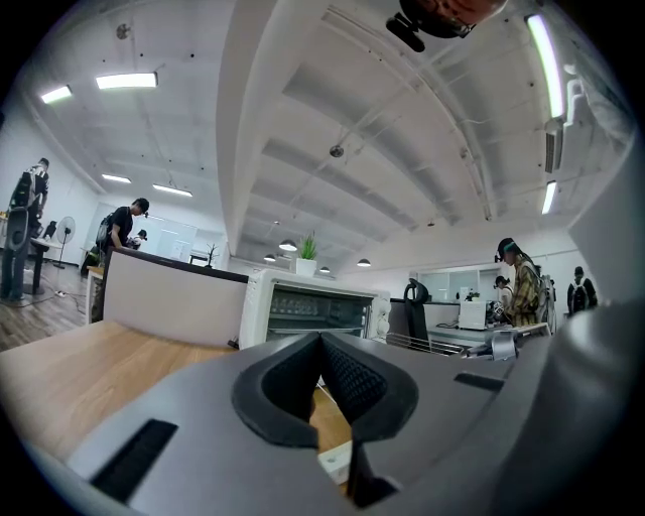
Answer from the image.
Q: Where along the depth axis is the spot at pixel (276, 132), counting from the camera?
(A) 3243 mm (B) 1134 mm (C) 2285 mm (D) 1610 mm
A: C
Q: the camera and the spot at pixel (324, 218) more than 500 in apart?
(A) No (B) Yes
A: A
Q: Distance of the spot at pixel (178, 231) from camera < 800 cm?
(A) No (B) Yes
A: B
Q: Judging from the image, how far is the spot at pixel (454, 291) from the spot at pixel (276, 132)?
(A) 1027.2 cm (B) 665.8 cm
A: B
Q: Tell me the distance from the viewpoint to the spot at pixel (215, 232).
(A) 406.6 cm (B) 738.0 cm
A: A
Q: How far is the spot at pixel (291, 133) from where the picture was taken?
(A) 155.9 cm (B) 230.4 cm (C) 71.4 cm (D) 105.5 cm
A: B
